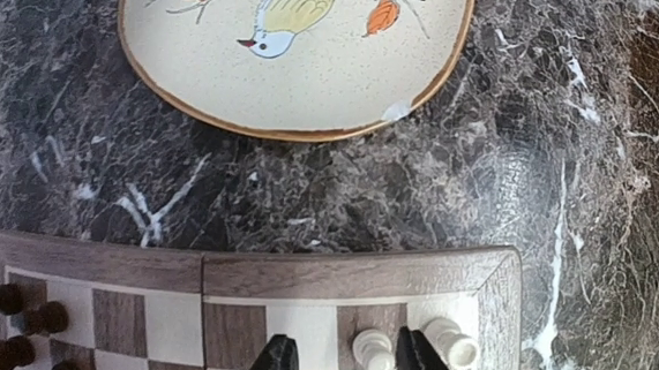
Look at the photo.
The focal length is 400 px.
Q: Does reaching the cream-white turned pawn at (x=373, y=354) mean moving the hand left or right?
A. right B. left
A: A
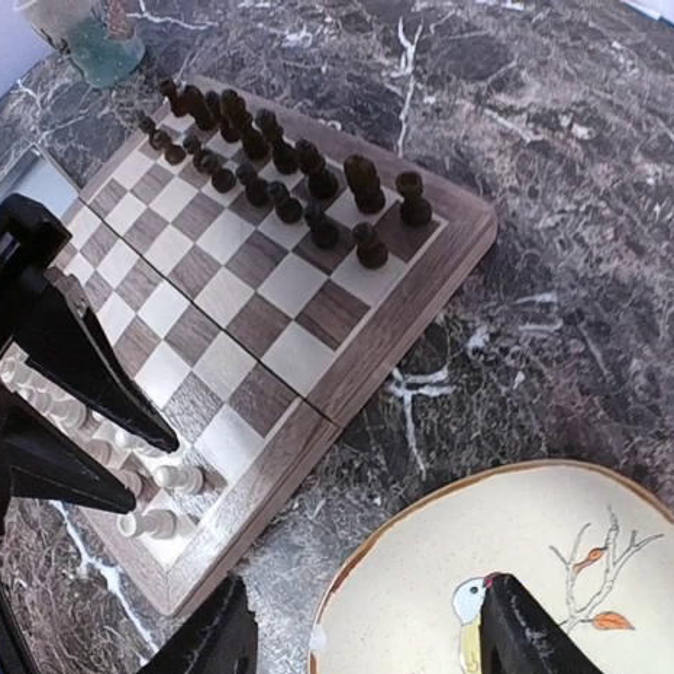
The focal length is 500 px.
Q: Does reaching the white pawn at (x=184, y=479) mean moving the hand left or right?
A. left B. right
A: A
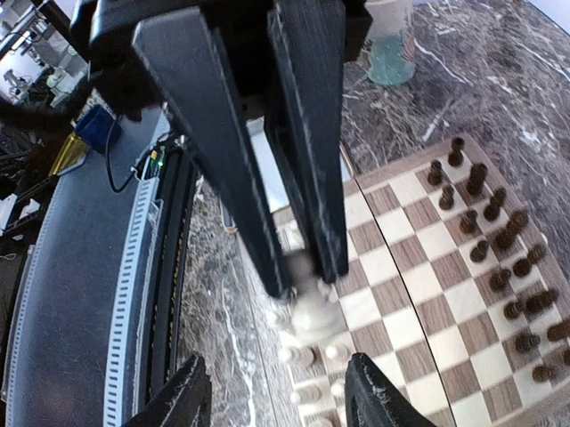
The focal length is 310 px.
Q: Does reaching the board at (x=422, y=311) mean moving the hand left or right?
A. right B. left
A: A
